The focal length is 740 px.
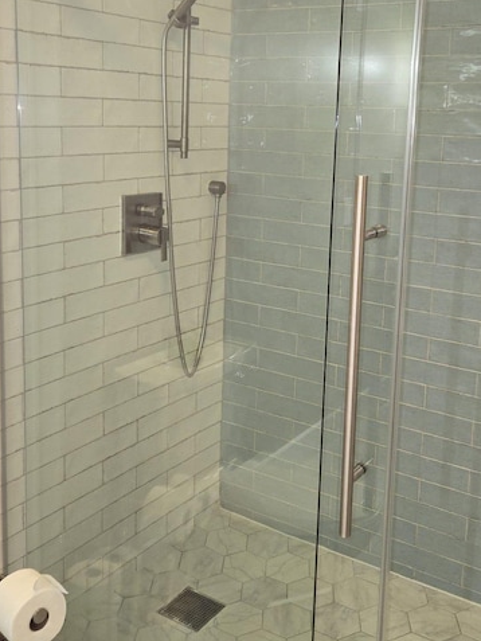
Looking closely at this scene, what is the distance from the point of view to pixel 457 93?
85.9 inches

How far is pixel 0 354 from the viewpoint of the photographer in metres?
2.04

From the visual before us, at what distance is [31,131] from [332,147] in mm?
880

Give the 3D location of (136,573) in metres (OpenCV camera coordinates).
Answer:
(-0.27, 0.65, 2.01)

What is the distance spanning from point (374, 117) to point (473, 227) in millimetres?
844

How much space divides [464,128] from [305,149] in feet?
2.80

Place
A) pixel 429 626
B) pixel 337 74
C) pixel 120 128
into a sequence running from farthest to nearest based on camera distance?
pixel 429 626 → pixel 120 128 → pixel 337 74

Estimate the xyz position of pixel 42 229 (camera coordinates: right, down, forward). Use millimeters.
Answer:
(-543, -253, 2024)

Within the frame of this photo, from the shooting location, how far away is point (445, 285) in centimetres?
236

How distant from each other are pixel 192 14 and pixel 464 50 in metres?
0.92

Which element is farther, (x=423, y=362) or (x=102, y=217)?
(x=423, y=362)

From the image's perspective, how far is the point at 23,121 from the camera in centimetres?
195

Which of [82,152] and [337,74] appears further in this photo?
[82,152]

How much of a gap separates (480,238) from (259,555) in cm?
116

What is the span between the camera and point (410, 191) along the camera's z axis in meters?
1.68

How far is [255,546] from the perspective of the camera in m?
1.79

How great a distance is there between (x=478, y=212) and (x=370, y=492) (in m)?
0.99

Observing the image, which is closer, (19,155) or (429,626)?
(19,155)

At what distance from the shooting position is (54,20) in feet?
6.16

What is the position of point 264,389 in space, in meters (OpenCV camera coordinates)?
(0.06, 0.16, 1.76)

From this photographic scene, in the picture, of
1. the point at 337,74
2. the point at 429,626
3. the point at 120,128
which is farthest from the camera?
the point at 429,626

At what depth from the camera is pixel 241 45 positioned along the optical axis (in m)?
1.63

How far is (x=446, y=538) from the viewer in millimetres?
2523
